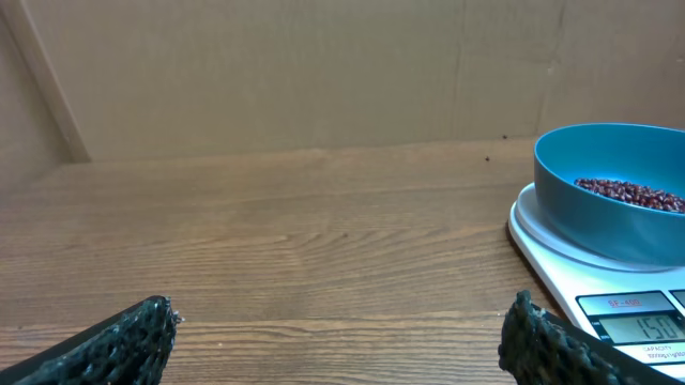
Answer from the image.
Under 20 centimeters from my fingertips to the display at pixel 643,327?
Nope.
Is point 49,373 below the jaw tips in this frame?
Yep.
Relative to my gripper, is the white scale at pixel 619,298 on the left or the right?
right
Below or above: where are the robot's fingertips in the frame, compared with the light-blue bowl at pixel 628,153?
Below.
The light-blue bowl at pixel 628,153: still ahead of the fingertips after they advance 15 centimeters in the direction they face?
Yep.
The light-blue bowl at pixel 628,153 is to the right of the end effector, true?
Yep.
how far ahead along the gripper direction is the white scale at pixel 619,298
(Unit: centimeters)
13.5
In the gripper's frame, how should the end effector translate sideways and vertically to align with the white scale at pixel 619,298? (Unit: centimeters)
21.6 right, 12.0 down
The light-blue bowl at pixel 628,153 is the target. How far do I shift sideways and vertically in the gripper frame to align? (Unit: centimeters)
29.4 right, 4.7 down
